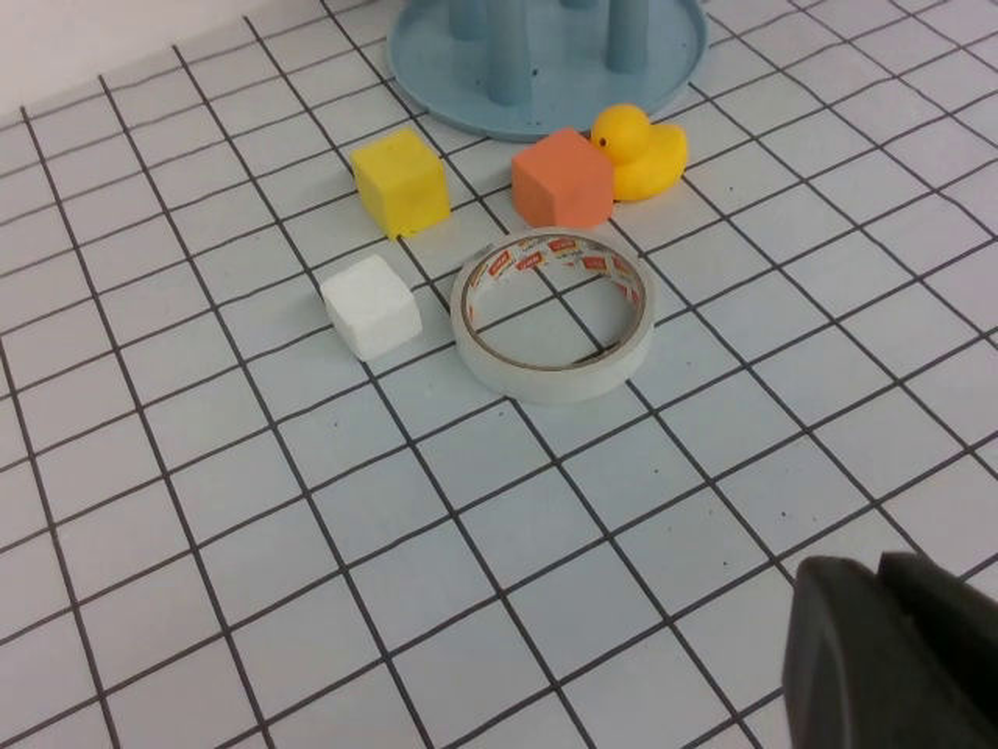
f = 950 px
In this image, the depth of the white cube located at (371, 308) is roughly 41.9 centimetres.
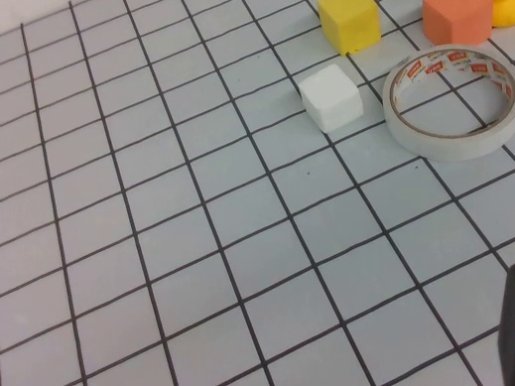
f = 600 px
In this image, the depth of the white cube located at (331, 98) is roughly 41.1 centimetres.
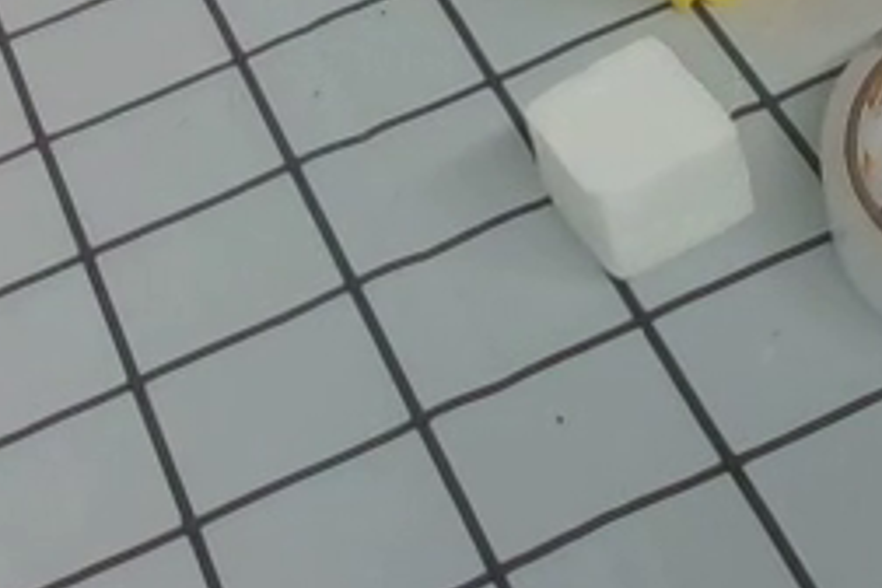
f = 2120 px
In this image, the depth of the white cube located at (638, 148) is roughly 41.4 centimetres.
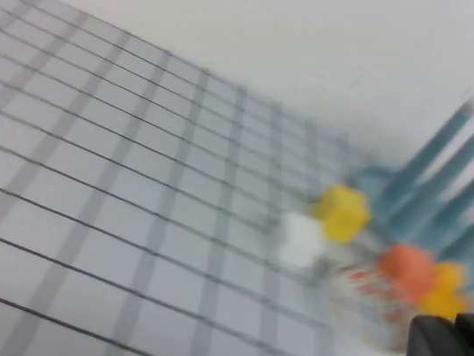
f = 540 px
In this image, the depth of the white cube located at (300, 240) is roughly 41.9 centimetres.
